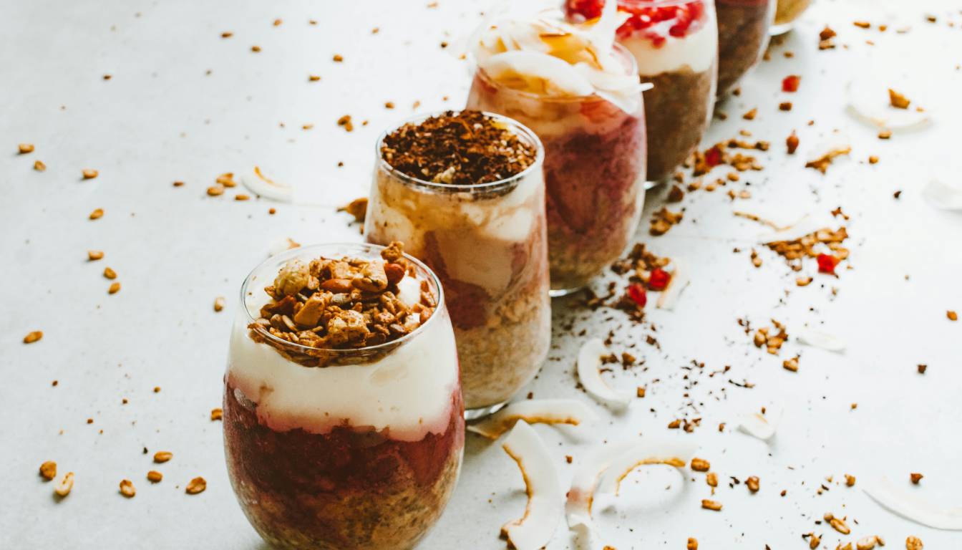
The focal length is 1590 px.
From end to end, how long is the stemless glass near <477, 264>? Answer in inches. 4.0
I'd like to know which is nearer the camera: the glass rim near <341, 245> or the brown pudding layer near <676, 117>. glass rim
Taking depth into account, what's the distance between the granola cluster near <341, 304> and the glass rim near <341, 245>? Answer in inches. 1.5
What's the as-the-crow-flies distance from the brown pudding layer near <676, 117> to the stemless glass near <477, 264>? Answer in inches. 7.3
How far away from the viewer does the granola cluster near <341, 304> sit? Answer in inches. 19.3
